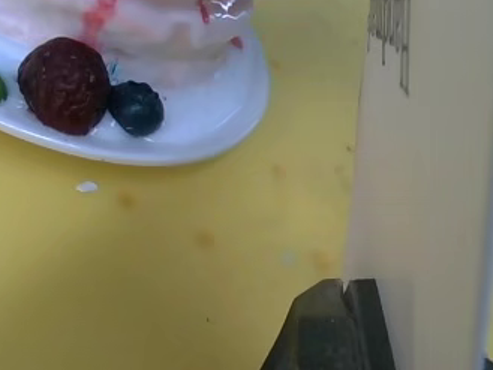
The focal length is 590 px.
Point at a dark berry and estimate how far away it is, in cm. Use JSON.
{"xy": [62, 78], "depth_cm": 12.4}
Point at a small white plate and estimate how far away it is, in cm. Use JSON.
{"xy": [212, 114], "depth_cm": 16.3}
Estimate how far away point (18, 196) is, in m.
0.128
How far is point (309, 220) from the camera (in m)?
0.179
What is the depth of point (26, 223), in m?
0.125
